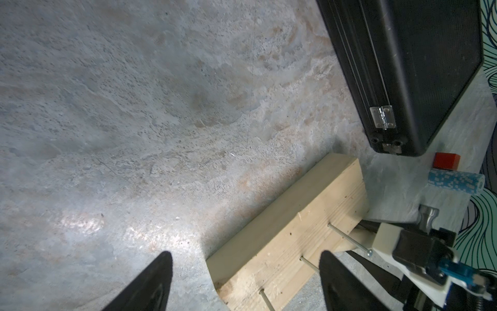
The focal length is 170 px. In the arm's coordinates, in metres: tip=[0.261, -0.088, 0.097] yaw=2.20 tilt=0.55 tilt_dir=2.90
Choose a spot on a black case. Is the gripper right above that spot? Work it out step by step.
Black case: pixel (403, 67)
Spot straight below the gripper: (208, 202)
Gap right in the image ≈ 0.197 m
Gap up in the image ≈ 0.128 m
Image right, in the arm's axes = (cos(yaw), sin(yaw)) = (cos(2.20), sin(2.20)) = (-0.589, 0.808)
Image up, in the arm's axes = (-sin(yaw), cos(yaw)) = (-0.808, -0.589)
Move = gap right × image right + gap up × image up = 0.197 × (-0.589, 0.808) + 0.128 × (-0.808, -0.589) = (-0.219, 0.084) m
Target = tip + move = (0.261, -0.088) + (-0.219, 0.084) = (0.042, -0.004) m
Distance to move = √((-0.219)² + 0.084²) = 0.235 m
Lined up (within 0.02 m)? 0.235 ≥ 0.02, so no
